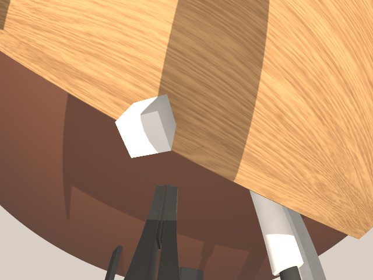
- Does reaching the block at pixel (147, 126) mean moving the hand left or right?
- left
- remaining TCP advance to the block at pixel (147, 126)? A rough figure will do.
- 1 inch
